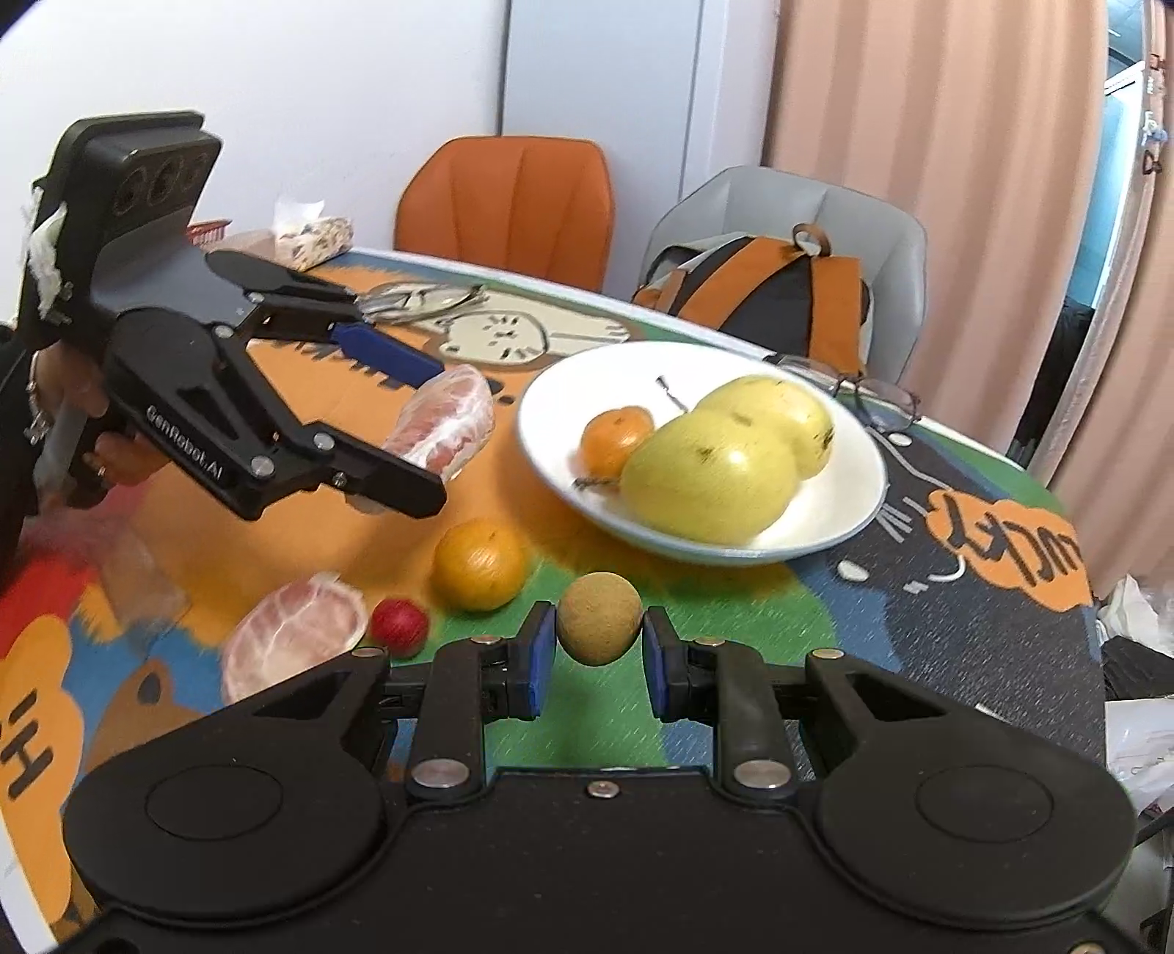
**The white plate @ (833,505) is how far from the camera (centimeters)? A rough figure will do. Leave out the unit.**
27

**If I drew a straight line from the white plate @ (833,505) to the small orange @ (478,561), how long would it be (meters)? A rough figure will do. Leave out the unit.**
0.18

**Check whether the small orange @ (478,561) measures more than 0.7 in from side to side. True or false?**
True

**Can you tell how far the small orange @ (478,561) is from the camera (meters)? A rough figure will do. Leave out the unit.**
0.21

